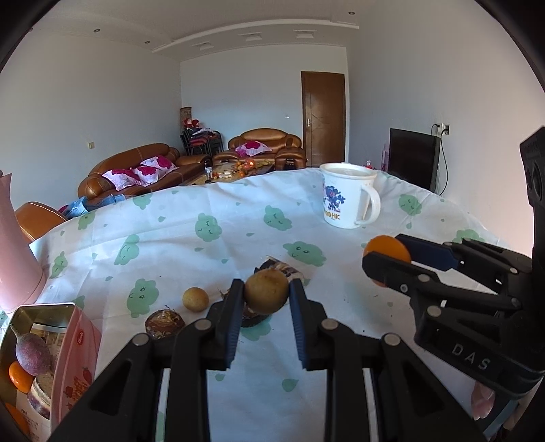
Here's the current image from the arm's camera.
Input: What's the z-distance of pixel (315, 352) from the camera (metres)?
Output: 0.067
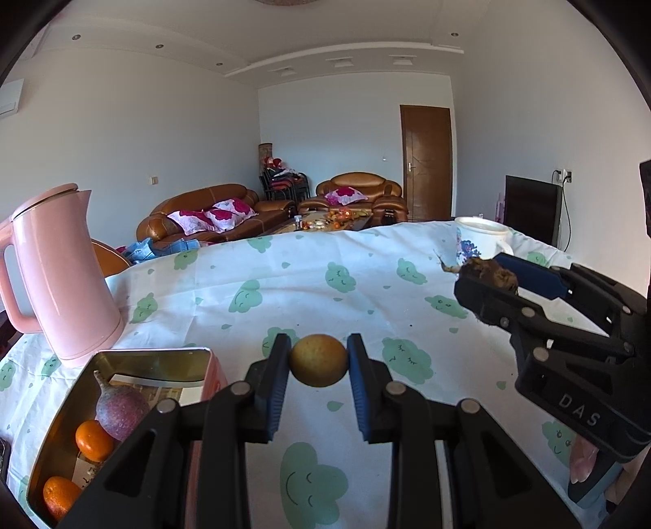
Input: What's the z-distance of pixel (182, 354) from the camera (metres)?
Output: 0.185
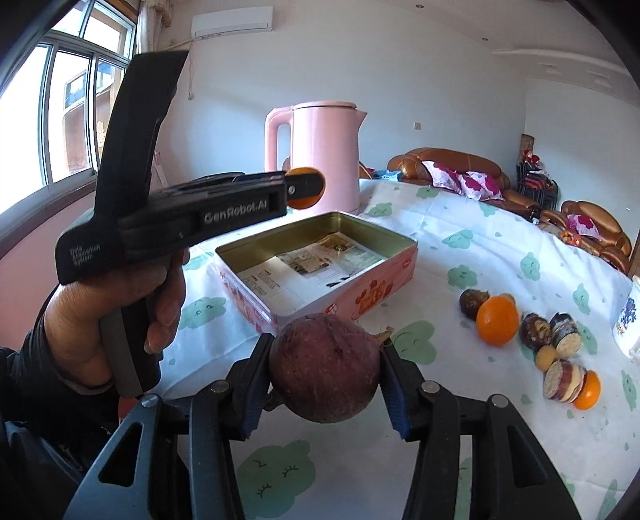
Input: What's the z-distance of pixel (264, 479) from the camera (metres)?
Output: 0.108
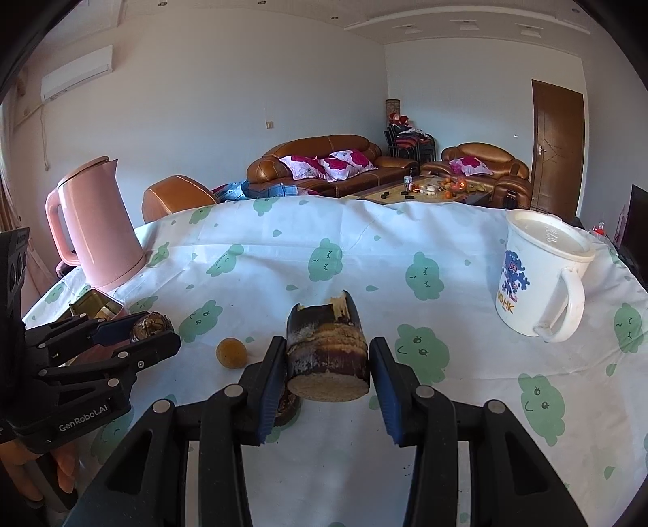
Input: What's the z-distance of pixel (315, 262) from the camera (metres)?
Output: 0.311
